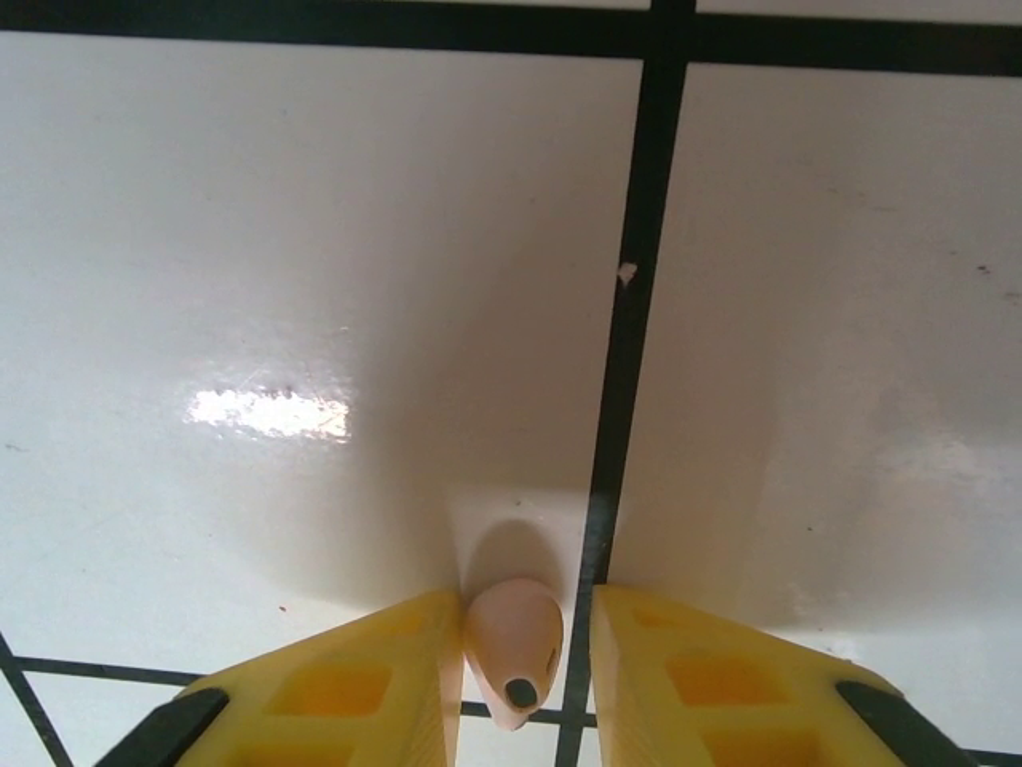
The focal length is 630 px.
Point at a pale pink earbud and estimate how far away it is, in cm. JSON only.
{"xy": [511, 631], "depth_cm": 8.4}
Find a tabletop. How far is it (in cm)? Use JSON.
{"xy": [241, 240], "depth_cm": 6.8}
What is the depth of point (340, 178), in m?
0.06
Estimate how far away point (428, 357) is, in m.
0.07
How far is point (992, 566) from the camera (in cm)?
8.2
